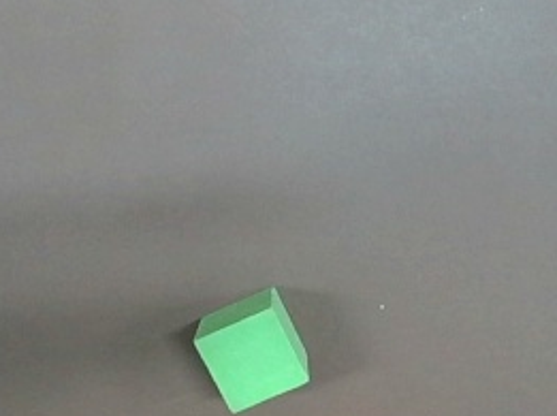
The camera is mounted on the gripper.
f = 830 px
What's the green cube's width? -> I'd put it at 6 cm.
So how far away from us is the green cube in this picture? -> It's 57 cm away.
